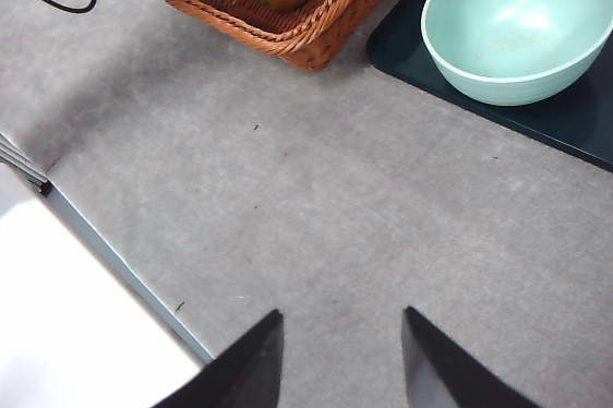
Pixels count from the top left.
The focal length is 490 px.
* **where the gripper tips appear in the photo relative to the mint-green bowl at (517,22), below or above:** below
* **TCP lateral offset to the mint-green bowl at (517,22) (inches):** right by 5
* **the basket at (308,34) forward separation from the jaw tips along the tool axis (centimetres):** 28
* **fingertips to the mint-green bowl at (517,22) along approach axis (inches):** 11
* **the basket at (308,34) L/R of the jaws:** left
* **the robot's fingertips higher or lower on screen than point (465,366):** higher
